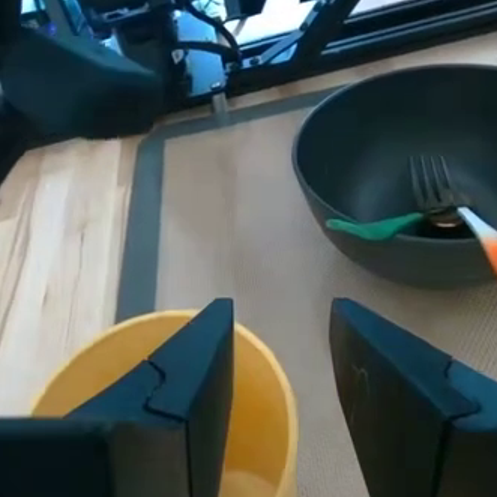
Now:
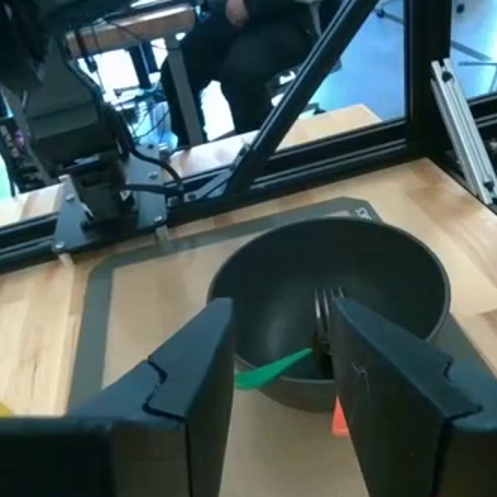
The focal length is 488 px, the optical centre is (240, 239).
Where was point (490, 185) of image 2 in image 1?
out of view
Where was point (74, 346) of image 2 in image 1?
[124, 217]
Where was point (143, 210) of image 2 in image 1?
[196, 77]
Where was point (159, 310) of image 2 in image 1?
[220, 182]
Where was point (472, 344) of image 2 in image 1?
out of view
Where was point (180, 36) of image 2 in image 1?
out of view
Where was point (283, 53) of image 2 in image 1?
out of view
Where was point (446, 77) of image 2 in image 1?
out of view
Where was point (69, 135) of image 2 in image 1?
out of view
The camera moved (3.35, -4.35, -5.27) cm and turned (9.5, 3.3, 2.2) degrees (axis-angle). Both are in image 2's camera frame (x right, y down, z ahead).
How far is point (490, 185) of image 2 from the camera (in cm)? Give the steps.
Same point in image 1: out of view, so can't triangulate
Estimated depth ≈ 46.8 cm
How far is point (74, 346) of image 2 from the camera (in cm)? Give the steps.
Same point in image 1: (124, 217)
Lens distortion: small
Corrected for the turn = (124, 217) rotated by (-9.5, -3.3, -2.2) degrees = (94, 304)
Disparity in y = 304 − 346 = -42 px
Pixels from centre = 304 − 239 = 65 px
Depth = (focal length × move down − pixels from centre × move ahead) / disparity = (488 × (-4.35) − 65 × (-5.27)) / (-42) = (-2122.8 − (-342.55)) / (-42) = -1780.25 / (-42) = 42.4 cm
